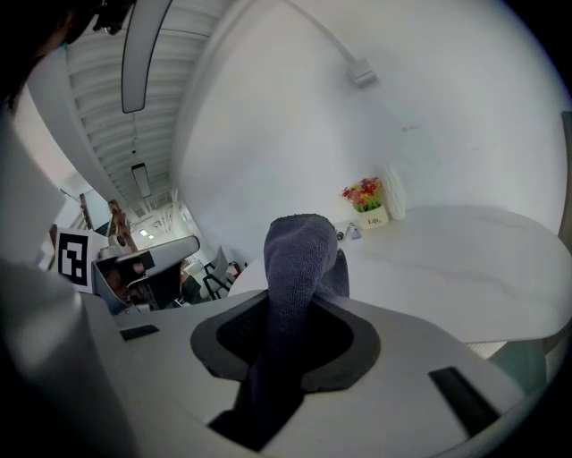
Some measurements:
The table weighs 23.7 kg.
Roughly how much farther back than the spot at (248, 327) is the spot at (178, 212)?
By about 314 centimeters.
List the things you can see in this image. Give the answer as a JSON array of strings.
["dark blue-grey cloth", "gripper", "white table", "pot of red and yellow flowers", "white object beside the flower pot", "white wall", "box on the wall", "ceiling lights", "chair", "black-and-white square marker"]
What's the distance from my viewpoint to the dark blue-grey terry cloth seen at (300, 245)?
The dark blue-grey terry cloth seen at (300, 245) sits about 10 centimeters away.
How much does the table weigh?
23.7 kg
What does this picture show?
A wide-angle view from a gripper holding a dark blue-grey cloth in front of a white table with a pot of colourful flowers on it.
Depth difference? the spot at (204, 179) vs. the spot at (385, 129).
by 99 centimeters
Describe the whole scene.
A gripper holds a dark blue-grey cloth in front of a white table that stands against a white wall, with a small pot of red and yellow flowers and a white object next to it on the table. To the left, the room stretches away under a ribbed white ceiling with long lights, with a chair and other furniture in the background. A black-and-white square marker is visible at the left side.
